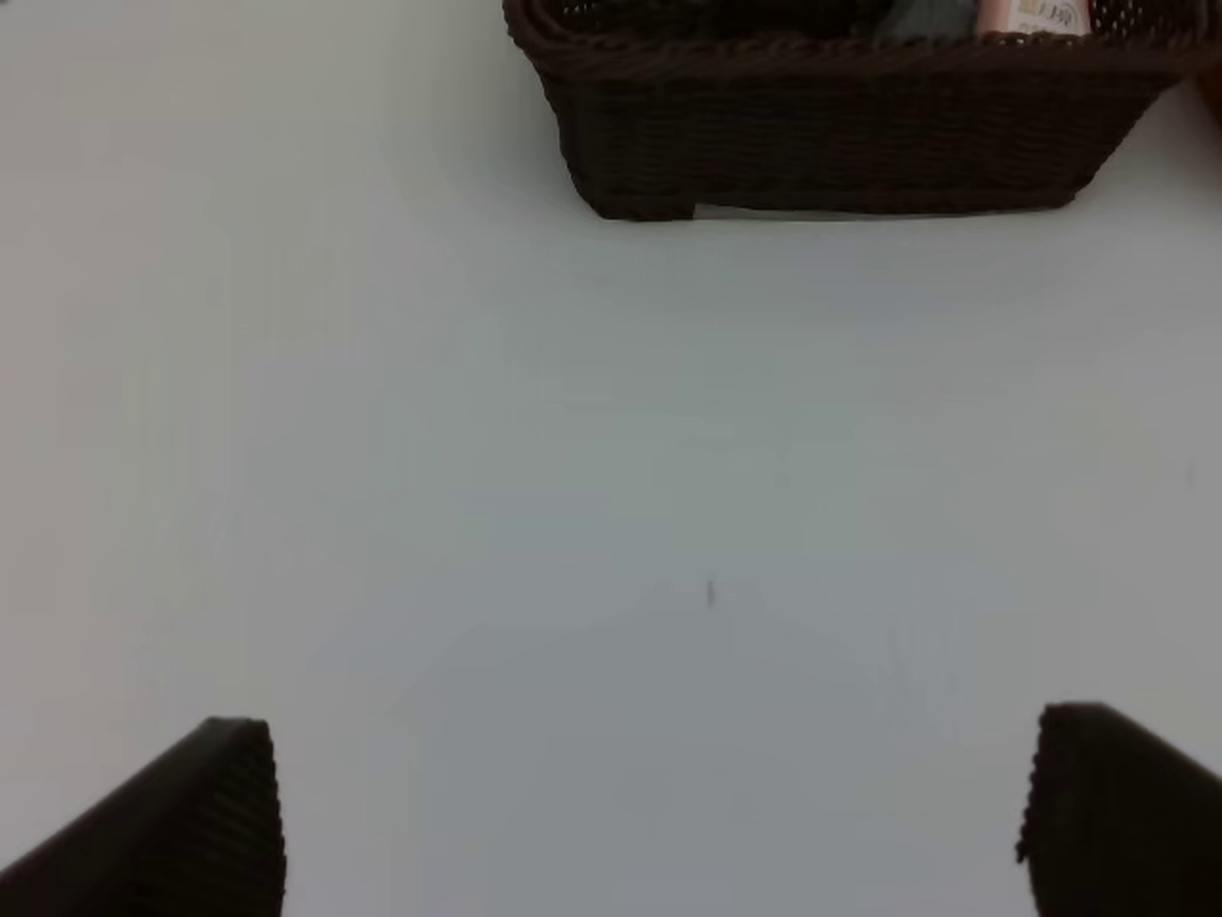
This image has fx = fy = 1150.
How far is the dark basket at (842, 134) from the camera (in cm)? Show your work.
Real size ≈ 24.3 cm
Edge pixels: (552, 110), (1144, 110)
Apparent size = 1144 - 552 = 592 px
Distance from the camera = focal length * real size / apparent size = 1150 * 24.3 / 592 = 47.2 cm
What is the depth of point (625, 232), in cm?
52.3
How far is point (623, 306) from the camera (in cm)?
49.4
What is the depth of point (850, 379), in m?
0.472
